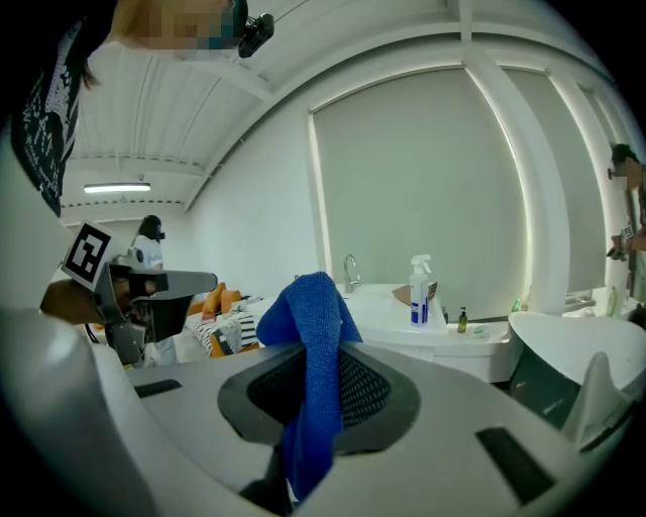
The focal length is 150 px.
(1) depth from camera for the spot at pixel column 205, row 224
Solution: 8.1 feet
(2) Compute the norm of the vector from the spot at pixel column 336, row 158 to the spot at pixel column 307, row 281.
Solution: 4.5 feet
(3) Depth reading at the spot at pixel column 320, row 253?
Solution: 4.1 feet
